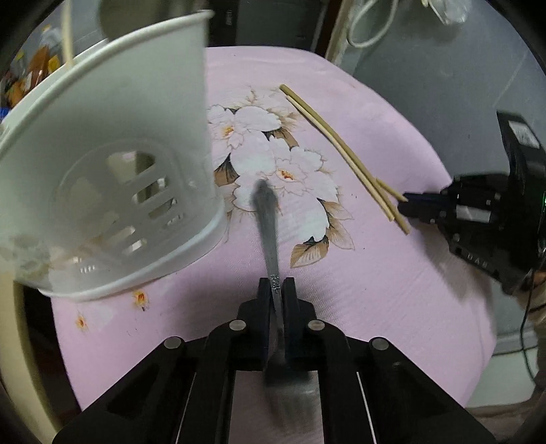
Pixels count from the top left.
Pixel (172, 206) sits 9.4 centimeters from the camera.
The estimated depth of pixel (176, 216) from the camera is 10.2 centimeters.
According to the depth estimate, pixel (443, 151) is 54.6 centimeters from the camera.
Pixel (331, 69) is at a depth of 31.1 centimeters.
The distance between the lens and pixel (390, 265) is 16.1 centimeters.
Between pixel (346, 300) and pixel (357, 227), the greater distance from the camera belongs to pixel (357, 227).
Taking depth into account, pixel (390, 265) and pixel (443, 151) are 72.5 centimeters apart.
